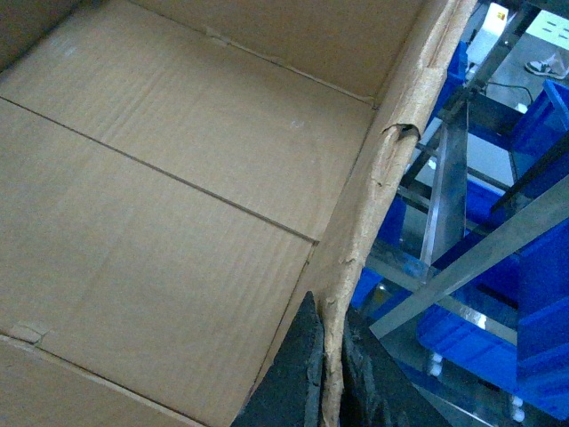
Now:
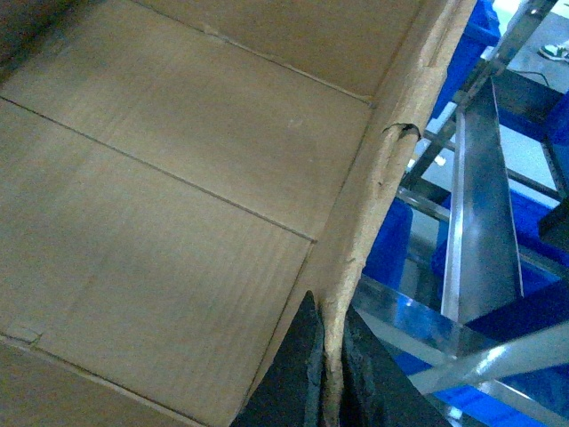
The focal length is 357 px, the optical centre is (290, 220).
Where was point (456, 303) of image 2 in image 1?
[430, 257]
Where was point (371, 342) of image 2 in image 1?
on the gripper
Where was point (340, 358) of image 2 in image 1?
on the gripper
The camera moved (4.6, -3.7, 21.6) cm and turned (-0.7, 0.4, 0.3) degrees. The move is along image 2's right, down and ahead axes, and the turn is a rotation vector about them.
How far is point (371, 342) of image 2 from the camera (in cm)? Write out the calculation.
Match in image 1: it moves with the camera, so can't triangulate
Estimated depth: about 7.6 cm
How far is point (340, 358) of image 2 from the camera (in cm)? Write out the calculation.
Match in image 1: it moves with the camera, so can't triangulate
Estimated depth: about 7.8 cm
